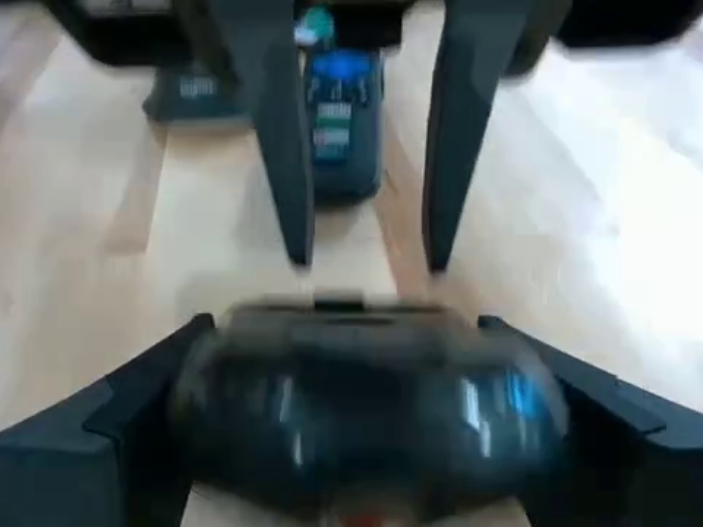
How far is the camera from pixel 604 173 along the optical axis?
0.602 feet

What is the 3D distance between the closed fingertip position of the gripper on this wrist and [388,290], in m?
0.040

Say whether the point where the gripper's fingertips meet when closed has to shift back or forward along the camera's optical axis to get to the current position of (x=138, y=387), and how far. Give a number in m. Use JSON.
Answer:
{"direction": "back", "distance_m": 0.041}

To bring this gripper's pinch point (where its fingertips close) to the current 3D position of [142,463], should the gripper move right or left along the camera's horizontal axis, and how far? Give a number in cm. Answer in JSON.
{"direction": "left", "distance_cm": 3.1}

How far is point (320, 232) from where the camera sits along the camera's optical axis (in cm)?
16.3

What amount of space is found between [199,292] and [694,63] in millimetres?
246

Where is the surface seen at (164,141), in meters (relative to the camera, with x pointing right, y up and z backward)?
(-0.080, 0.052, -0.196)

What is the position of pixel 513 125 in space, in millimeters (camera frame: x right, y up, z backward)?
(67, 57, -202)

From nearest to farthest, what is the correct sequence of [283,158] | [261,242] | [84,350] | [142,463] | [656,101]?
[142,463] < [283,158] < [84,350] < [261,242] < [656,101]

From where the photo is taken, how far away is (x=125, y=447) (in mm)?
59

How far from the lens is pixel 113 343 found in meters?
0.133

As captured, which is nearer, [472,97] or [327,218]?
[472,97]

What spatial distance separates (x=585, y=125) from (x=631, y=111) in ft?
0.079

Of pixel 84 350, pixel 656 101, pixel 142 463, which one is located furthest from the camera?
pixel 656 101

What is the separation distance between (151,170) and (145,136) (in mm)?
24

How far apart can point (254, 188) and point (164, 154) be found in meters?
0.046

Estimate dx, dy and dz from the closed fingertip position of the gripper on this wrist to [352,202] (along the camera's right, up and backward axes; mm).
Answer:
(-2, 40, -60)

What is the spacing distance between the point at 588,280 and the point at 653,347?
2.6 cm

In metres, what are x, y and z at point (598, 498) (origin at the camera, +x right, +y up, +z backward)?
(0.035, -0.033, -0.070)

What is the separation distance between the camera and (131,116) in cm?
20.8

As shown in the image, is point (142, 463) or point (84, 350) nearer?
point (142, 463)

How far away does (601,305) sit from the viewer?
0.144m

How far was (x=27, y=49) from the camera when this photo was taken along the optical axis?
25.1 centimetres

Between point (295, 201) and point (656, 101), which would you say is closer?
point (295, 201)

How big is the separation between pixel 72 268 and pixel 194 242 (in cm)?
4.1

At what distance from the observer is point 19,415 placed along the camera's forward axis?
0.118 m

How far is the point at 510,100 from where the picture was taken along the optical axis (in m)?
0.213
